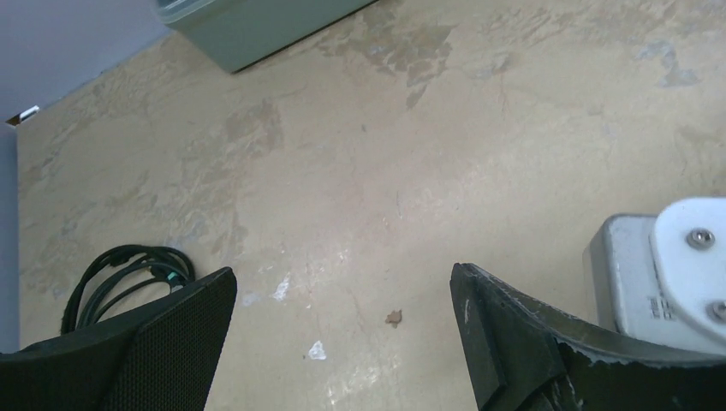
(1) How far does the camera sit from the spot at (112, 307)? Answer in millimetres. No need to be exact. Return JSON.
Solution: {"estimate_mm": 410}
(2) How far does the camera sit from the spot at (328, 49)? Answer in millimetres. No need to be exact. Return JSON.
Solution: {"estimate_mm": 463}
(3) How far does the camera sit from the spot at (514, 367)? Answer in millimetres. No need to be exact. Return JSON.
Solution: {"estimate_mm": 91}
(4) How far does the camera sit from the spot at (20, 82)? Answer in millimetres. No need to be exact. Return JSON.
Solution: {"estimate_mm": 564}
(5) How far does the camera sit from the spot at (217, 43)? Answer in millimetres. No need to be exact. Return JSON.
Solution: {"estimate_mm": 434}
(6) How far does the camera sit from the spot at (425, 162)? Answer in millimetres. No need to be exact. Return JSON.
Solution: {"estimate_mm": 375}
(7) What's the range from the camera to the spot at (349, 31)? Answer in millimetres. No need to be exact. Return JSON.
Solution: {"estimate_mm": 464}
(8) How far does the spot at (217, 43) sit from the spot at (425, 162)? Answer in millimetres. No need to be exact. Return JSON.
Solution: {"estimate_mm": 286}
